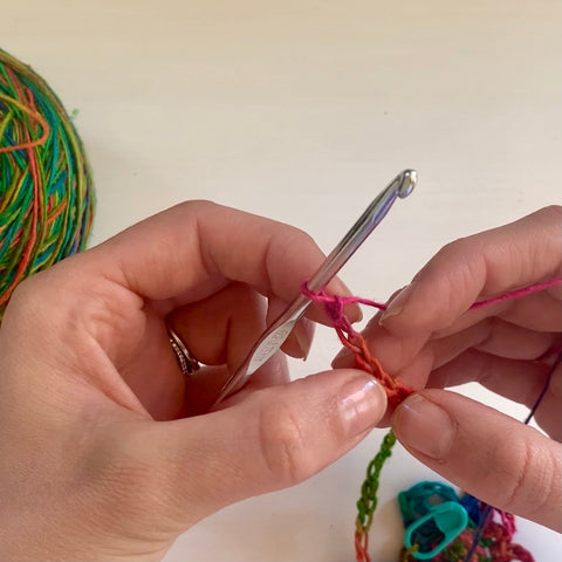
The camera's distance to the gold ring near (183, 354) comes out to 29.8 cm.
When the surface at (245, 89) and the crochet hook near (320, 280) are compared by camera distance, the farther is the surface at (245, 89).
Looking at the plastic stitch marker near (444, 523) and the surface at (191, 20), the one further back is the surface at (191, 20).
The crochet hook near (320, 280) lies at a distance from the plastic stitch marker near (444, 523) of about 9.9 cm.
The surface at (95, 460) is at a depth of 22.2 cm.
